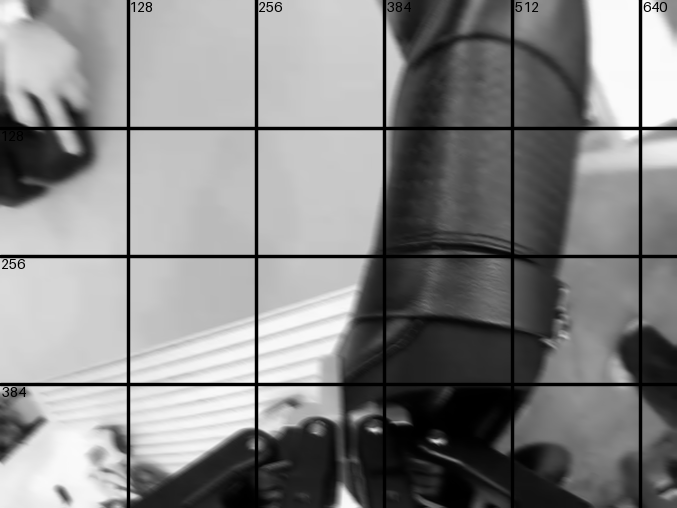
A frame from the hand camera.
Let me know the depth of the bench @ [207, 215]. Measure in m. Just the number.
0.458
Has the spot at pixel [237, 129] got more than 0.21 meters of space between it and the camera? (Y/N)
Y
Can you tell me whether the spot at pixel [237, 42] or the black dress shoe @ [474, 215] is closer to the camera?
black dress shoe @ [474, 215]
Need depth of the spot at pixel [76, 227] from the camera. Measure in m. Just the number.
0.496
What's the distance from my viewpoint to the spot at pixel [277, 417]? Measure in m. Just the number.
0.629
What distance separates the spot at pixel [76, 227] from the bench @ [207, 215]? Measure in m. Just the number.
0.226
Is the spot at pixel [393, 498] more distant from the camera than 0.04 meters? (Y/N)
Y
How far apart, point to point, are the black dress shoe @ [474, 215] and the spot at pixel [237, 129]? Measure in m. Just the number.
0.365
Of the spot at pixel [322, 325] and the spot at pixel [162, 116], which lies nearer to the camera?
spot at pixel [162, 116]
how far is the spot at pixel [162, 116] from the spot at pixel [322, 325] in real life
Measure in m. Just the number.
0.382
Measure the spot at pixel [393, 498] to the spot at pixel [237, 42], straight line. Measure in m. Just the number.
0.447
